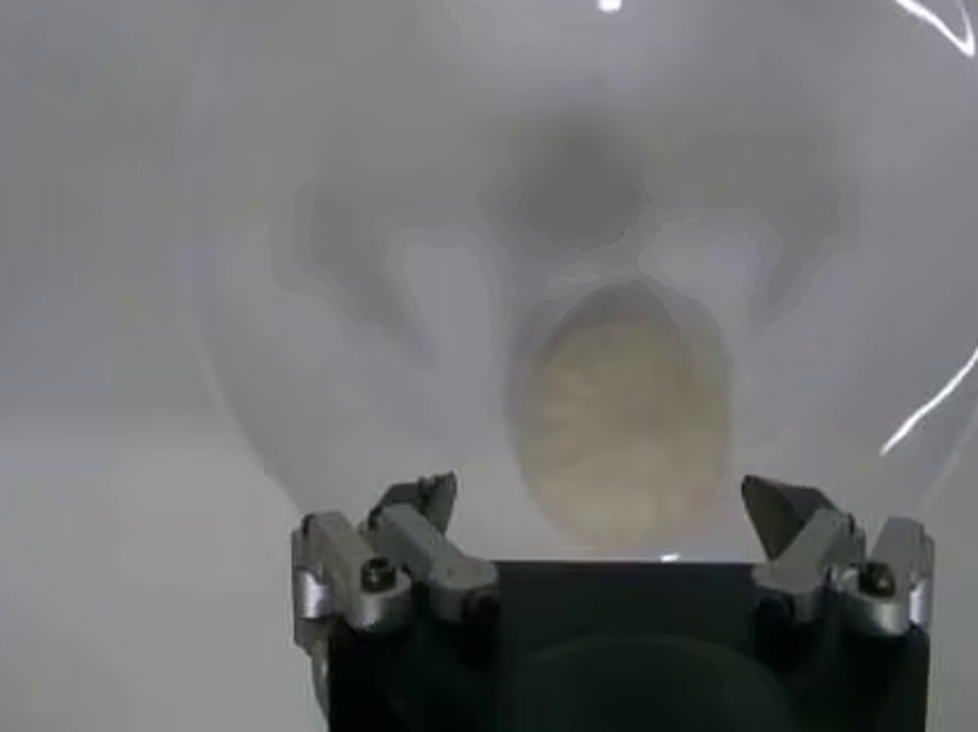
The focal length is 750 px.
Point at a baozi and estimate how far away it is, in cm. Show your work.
Location: (623, 414)
Endpoints: (624, 317), (624, 544)
Apparent size = 544 - 317 = 227 px
True size ≈ 8.9 cm
Distance = focal length · true size / apparent size = 750 · 8.9 / 227 = 29.4 cm
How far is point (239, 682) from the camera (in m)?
0.281
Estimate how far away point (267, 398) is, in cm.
27.7
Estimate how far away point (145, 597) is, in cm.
27.7
